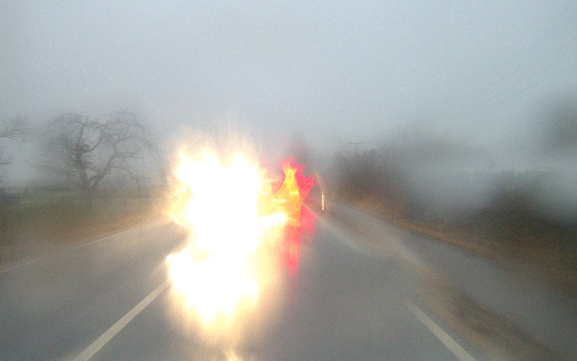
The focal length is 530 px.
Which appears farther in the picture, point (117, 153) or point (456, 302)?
point (117, 153)

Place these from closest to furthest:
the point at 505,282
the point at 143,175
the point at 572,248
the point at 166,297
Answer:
the point at 166,297 < the point at 505,282 < the point at 572,248 < the point at 143,175

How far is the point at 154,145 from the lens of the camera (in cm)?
4271

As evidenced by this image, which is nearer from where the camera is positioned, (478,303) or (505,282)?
(478,303)

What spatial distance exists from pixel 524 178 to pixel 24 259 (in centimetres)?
1426

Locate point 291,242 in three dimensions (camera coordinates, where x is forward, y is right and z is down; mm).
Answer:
(18751, 119, 2108)

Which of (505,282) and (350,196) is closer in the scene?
(505,282)

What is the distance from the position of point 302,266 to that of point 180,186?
14362 mm

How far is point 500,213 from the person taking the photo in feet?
55.0

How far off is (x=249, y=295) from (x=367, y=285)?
1.85 metres

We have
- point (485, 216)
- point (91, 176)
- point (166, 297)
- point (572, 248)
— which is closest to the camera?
point (166, 297)

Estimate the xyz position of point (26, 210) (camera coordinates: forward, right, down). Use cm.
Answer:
(1861, -922, 101)

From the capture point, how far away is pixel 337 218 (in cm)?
2501

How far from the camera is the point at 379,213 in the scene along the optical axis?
96.3 feet

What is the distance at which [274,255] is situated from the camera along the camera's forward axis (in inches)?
739

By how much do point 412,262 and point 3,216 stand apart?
13.9 metres

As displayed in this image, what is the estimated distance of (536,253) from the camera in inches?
502

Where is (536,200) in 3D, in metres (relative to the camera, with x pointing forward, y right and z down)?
(12.68, 6.02, 0.46)

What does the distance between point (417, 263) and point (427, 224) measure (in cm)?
1201

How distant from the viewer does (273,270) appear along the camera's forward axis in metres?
18.6

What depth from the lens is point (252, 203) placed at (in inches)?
740

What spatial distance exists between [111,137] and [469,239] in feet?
102

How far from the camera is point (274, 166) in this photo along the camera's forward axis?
18.9m
